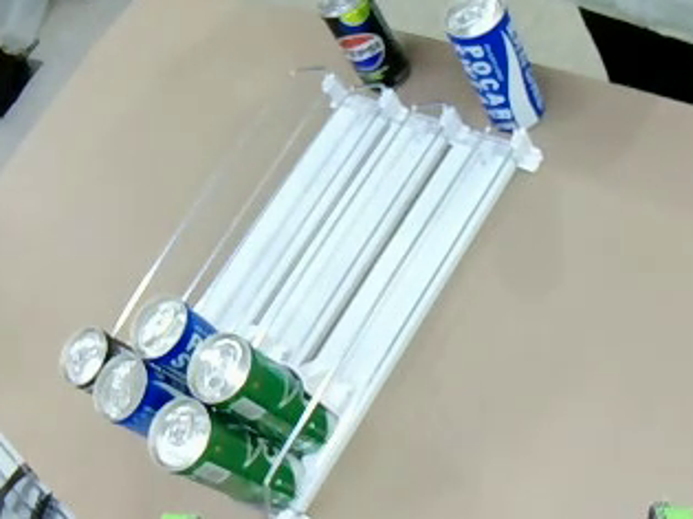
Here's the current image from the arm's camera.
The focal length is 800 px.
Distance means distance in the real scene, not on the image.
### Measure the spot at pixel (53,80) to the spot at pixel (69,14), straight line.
about 373 mm

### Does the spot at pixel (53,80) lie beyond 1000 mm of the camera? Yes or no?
yes

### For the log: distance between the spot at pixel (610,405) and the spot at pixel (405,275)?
about 208 mm

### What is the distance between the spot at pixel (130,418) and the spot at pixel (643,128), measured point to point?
about 474 mm

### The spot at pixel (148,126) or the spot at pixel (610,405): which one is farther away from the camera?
the spot at pixel (148,126)

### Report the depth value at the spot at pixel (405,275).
about 672 mm

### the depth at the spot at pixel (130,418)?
about 565 mm

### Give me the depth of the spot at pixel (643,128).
about 641 mm

